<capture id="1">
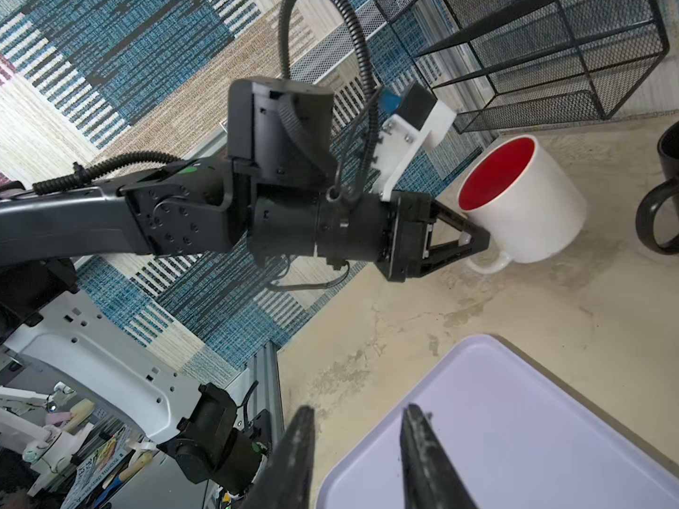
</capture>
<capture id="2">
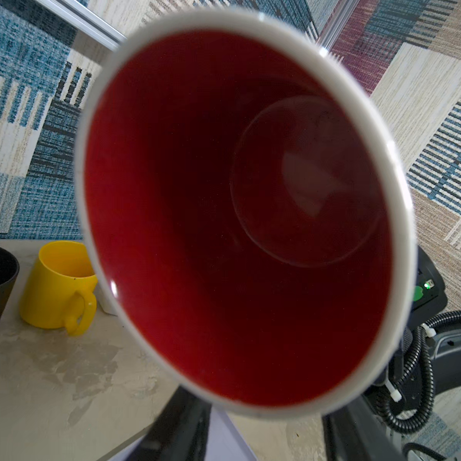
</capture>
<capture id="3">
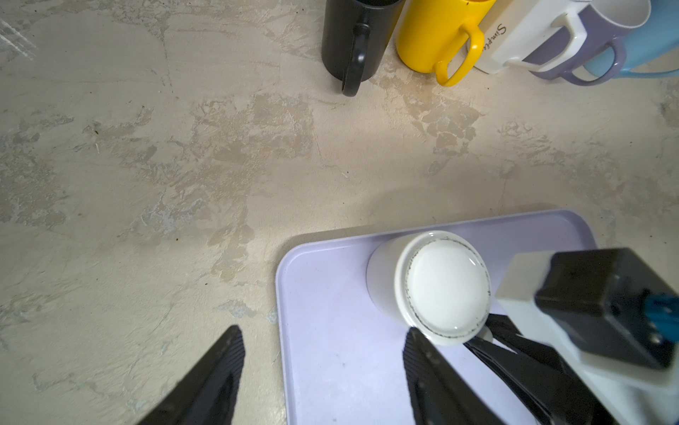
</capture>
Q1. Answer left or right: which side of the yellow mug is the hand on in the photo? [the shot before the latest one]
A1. right

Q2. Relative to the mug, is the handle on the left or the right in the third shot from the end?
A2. right

